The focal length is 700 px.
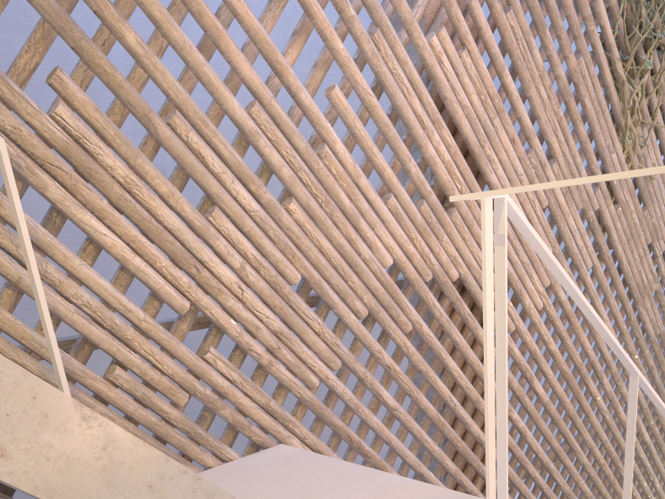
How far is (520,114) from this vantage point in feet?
7.87

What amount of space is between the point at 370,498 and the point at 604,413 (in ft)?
6.54

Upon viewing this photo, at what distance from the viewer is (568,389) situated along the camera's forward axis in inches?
109

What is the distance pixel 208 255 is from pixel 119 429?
790 millimetres

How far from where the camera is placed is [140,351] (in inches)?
56.0

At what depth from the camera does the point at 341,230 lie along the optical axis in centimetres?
184

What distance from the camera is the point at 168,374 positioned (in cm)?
146

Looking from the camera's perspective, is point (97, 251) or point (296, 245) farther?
point (296, 245)

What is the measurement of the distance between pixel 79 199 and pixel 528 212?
1494 mm

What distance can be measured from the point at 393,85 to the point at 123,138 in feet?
2.52

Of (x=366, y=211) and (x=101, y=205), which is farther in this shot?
(x=366, y=211)

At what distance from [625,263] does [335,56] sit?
5.36 feet

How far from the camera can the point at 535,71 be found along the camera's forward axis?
8.01ft

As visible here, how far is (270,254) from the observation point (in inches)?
66.0

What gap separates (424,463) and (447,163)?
0.84 m

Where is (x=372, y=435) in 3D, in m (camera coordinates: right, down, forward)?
(0.23, 0.99, 3.96)

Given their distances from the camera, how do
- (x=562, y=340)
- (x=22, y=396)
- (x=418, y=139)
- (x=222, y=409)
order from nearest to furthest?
(x=22, y=396)
(x=222, y=409)
(x=418, y=139)
(x=562, y=340)

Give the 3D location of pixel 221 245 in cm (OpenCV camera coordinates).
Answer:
(-23, 0, 158)

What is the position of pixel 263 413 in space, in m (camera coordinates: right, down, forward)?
(-0.16, 0.36, 1.62)

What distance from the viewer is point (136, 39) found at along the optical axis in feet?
4.89

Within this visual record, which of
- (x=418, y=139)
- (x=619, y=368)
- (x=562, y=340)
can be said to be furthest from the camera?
(x=619, y=368)

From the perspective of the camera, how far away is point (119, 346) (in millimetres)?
1391

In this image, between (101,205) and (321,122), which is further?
(321,122)
